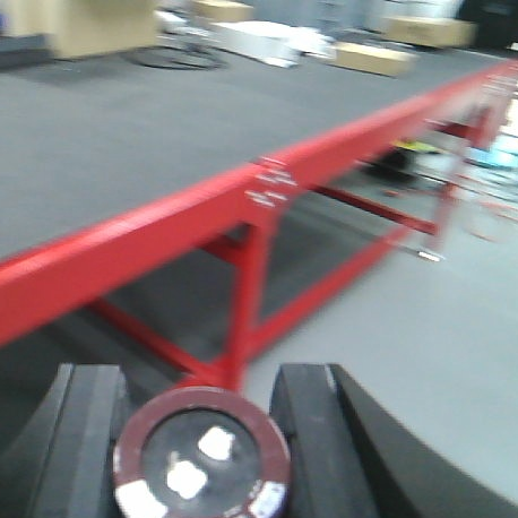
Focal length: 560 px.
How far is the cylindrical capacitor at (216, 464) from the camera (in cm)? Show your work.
True span ~ 2.9 cm
Edge pixels: (113, 464), (290, 464)
Span in the image = 290 - 113 = 177 px
Distance from the camera = focal length * true span / span in the image = 560 * 2.9 / 177 = 9.2 cm
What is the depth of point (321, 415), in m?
0.102
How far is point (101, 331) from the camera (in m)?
2.179
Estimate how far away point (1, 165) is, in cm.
86.6
